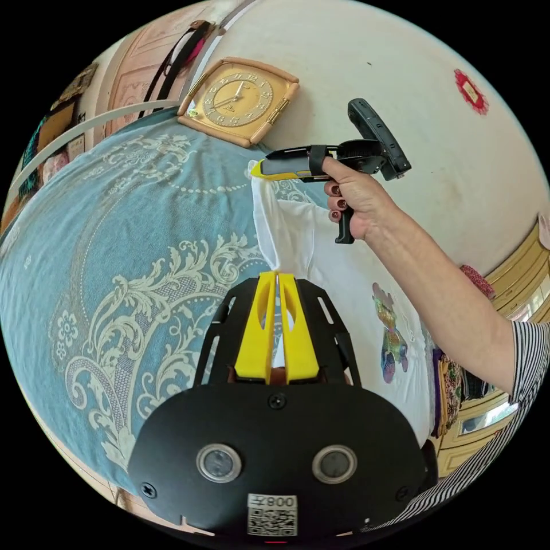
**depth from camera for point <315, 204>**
About 51 cm.

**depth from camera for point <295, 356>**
About 7 cm.

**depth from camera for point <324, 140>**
About 55 cm.

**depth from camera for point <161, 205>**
About 24 cm.

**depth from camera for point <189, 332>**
About 18 cm.

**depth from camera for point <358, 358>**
About 28 cm.

